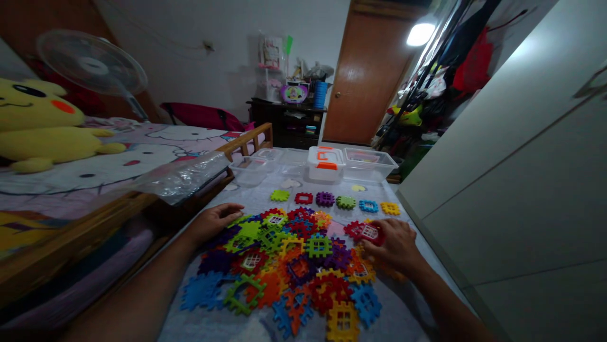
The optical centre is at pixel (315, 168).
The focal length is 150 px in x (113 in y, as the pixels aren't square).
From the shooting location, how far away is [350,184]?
0.584 m

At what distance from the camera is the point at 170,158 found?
75.3cm

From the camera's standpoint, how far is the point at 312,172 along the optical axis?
1.890ft

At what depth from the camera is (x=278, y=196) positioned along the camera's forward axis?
1.530ft

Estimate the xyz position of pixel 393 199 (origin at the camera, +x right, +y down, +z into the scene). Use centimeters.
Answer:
(28.4, 15.0, 53.7)

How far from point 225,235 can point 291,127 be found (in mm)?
1900

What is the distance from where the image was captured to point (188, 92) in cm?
186.6

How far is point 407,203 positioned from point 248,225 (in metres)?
1.263

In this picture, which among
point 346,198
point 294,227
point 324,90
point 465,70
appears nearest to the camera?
point 294,227

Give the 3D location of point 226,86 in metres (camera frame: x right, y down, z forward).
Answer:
(-1.201, -1.465, 1.969)

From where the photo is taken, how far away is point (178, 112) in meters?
1.099

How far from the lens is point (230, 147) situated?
62.0 centimetres

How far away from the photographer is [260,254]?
296 millimetres

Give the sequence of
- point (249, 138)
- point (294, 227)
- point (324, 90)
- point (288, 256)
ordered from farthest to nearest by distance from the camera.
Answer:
point (324, 90) → point (249, 138) → point (294, 227) → point (288, 256)

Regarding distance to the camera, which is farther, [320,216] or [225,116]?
[225,116]

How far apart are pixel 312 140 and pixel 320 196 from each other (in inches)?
63.15

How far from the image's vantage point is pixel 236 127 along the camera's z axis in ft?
4.077

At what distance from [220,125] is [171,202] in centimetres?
106.7

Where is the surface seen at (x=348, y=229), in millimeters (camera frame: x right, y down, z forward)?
(86, 214, 392)

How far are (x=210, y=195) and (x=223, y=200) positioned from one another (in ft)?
0.546

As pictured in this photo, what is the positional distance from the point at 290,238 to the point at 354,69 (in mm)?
2592

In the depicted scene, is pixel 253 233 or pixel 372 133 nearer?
pixel 253 233

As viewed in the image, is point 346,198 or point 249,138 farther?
point 249,138
